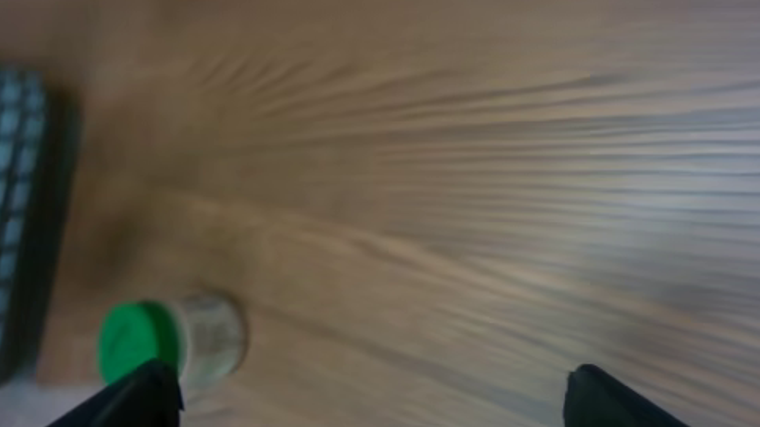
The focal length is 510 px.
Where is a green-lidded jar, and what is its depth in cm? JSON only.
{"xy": [184, 331], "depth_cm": 35.9}
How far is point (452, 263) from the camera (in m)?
0.329
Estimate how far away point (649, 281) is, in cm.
27.2
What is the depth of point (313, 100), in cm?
40.0
